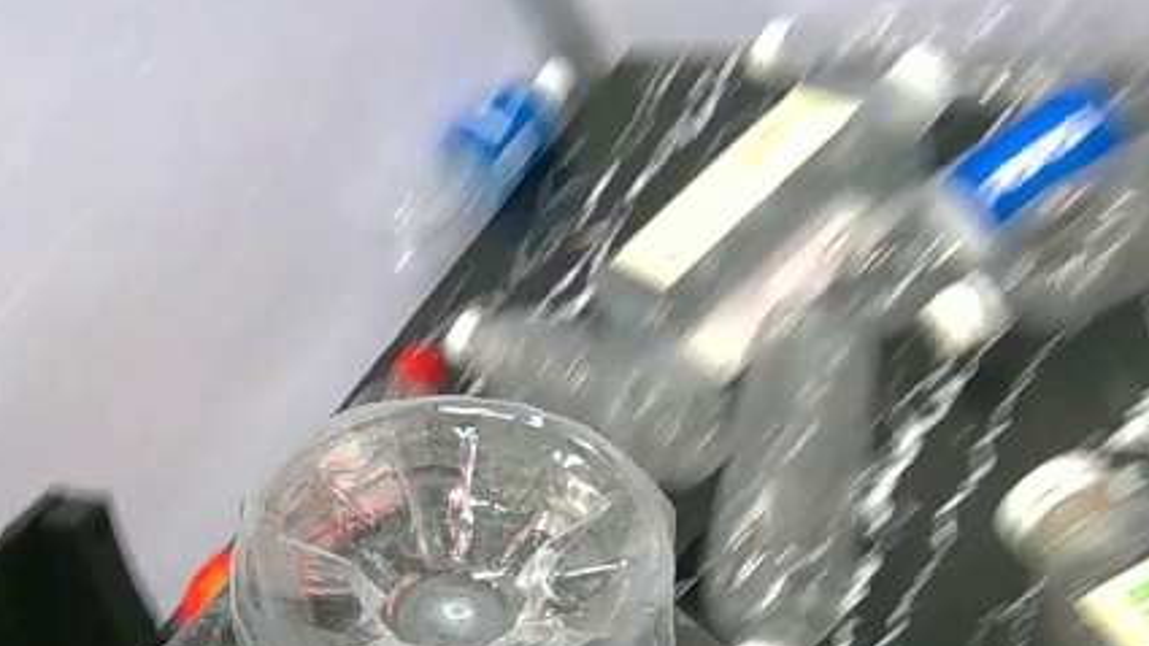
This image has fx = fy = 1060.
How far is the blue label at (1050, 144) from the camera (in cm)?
48.4
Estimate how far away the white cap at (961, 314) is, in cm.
50.6
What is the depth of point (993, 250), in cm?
51.3
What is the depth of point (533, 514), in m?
0.132
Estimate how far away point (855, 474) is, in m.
0.521
